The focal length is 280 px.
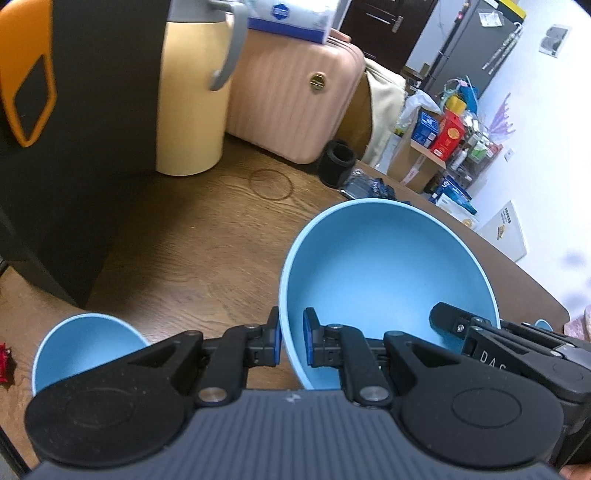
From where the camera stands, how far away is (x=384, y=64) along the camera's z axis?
3.66 metres

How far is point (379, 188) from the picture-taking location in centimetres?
53.2

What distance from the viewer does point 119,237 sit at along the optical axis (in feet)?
1.11

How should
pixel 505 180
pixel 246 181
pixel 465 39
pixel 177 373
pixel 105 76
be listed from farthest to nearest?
pixel 465 39
pixel 505 180
pixel 246 181
pixel 105 76
pixel 177 373

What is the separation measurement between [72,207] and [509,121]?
2.41m

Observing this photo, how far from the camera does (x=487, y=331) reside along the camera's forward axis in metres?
0.13

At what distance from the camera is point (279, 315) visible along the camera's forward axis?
0.12 meters

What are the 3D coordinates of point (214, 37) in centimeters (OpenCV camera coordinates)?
(-10.4, -27.0, 26.9)

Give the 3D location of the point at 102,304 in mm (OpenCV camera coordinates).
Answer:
(-243, 70, 284)

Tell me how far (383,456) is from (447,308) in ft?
0.57

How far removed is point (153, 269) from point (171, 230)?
0.223ft

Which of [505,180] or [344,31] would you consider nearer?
[505,180]

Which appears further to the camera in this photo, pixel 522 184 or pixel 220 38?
pixel 522 184

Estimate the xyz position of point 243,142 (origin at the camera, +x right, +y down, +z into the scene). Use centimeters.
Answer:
(-10.4, -21.3, 52.5)

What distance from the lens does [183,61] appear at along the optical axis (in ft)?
0.89

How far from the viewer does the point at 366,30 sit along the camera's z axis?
3.33 m

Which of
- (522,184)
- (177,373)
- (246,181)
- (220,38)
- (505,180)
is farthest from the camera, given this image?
(505,180)

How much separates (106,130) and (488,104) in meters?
2.89

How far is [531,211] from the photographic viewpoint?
1.04 meters

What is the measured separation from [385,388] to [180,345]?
0.07 m

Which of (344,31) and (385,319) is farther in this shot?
(344,31)

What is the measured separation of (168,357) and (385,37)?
16.185 ft

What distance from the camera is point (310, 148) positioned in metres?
0.47
